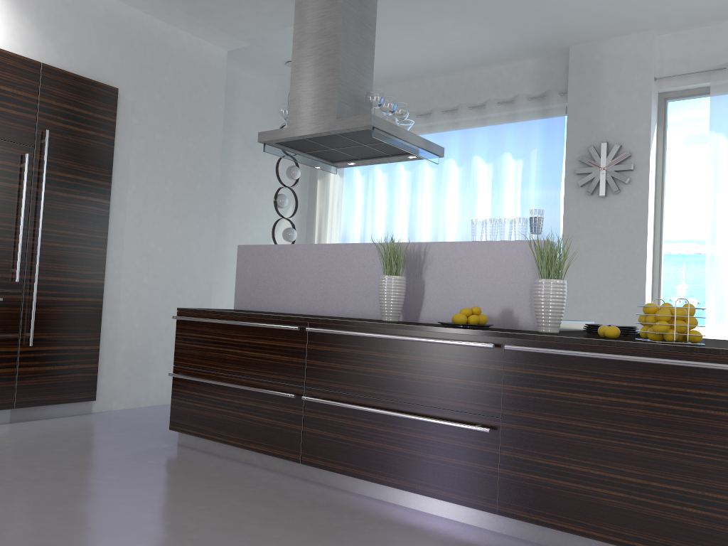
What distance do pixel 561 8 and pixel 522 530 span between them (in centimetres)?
435

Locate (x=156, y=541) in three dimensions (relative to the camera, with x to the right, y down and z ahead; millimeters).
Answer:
(-788, 1020, 2396)

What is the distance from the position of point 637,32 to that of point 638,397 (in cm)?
446

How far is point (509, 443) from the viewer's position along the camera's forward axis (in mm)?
2627

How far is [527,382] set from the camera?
2.60m

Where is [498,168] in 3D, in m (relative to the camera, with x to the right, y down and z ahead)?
(1.37, -1.07, 6.46)

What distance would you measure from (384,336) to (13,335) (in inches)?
111

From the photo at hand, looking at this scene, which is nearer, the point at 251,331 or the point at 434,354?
the point at 434,354

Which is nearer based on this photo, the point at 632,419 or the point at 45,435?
the point at 632,419

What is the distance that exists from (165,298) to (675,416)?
163 inches

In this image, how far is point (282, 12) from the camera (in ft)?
16.3

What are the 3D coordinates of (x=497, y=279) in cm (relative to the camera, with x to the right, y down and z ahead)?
(68, 3, 322)

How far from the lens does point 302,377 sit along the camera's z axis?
3.32 meters

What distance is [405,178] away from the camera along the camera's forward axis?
7089 mm

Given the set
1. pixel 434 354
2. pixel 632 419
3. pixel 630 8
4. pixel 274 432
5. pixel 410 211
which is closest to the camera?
pixel 632 419

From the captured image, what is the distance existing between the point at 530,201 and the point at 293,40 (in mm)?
3038

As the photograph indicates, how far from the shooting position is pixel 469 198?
21.8 ft

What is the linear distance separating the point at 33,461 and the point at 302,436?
4.82ft

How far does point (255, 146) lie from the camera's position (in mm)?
7314

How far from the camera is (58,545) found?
231 centimetres

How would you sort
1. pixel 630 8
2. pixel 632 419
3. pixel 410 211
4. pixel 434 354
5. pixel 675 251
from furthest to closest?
pixel 410 211 > pixel 675 251 > pixel 630 8 > pixel 434 354 > pixel 632 419

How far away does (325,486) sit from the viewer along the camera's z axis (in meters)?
3.22

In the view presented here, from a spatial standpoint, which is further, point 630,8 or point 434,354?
point 630,8
